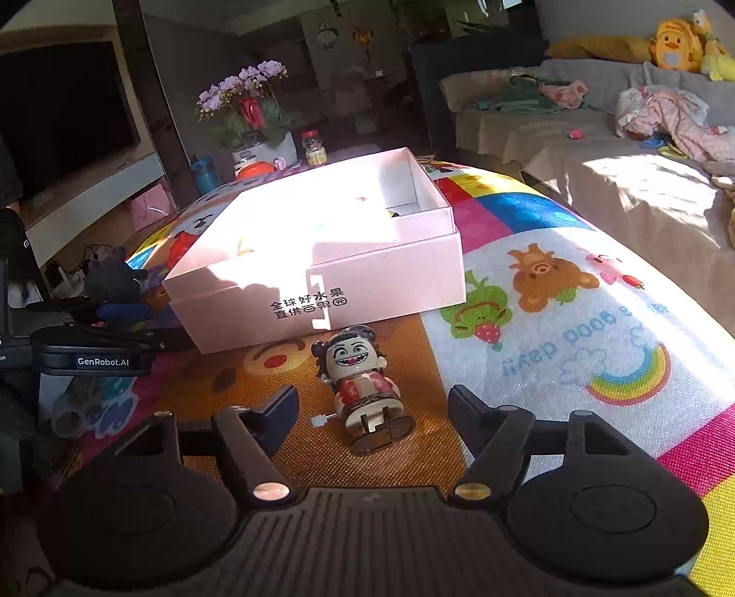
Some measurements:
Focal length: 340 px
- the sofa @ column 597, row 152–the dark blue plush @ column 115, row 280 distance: 106.5 cm
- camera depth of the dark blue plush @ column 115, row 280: 32.8 cm
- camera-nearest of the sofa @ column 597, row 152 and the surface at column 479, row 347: the surface at column 479, row 347
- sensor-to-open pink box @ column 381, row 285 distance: 20.7 cm
